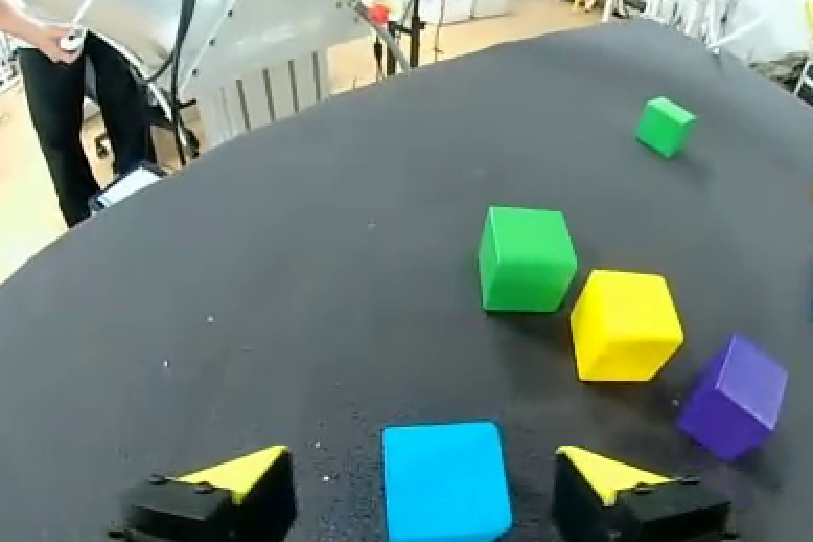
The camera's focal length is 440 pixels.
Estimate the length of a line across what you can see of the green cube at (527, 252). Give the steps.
Actual size ≈ 4.0 cm
Endpoints: (527, 208), (527, 312)
Apparent size = 312 - 208 = 104 px
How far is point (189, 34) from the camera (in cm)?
38.4
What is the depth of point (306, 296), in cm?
17.1
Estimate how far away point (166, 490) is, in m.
0.067
